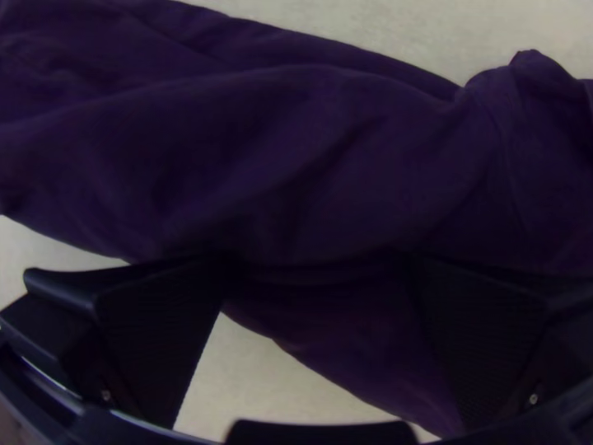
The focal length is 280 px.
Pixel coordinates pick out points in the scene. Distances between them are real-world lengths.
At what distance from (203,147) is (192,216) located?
2.6 centimetres

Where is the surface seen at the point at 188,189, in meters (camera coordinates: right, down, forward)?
(-0.043, -0.012, 0.106)

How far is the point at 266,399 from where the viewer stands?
5.20 inches

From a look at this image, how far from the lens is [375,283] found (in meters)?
0.10

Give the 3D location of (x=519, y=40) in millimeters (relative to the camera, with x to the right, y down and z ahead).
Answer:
(118, -94, 91)

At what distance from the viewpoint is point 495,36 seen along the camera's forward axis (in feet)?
0.31

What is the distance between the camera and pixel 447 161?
9.1 centimetres

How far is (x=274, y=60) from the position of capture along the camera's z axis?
0.10 metres

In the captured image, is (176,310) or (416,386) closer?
(176,310)

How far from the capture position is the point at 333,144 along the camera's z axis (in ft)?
0.31

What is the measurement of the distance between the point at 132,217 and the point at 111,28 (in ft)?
0.38

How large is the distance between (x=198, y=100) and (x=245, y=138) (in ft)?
0.08

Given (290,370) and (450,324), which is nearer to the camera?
(450,324)

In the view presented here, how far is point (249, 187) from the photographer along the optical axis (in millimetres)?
97

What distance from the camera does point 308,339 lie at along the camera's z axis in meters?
0.11

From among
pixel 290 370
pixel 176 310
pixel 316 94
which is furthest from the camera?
pixel 290 370

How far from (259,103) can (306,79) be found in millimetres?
20

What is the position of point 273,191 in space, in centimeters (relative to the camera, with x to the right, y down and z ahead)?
(-0.8, -1.0, 9.7)

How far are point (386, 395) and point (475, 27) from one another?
0.18 metres

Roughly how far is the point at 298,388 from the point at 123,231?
4.44 inches

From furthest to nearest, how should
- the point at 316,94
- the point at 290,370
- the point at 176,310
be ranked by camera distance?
the point at 290,370 → the point at 316,94 → the point at 176,310

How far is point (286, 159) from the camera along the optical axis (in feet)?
0.31
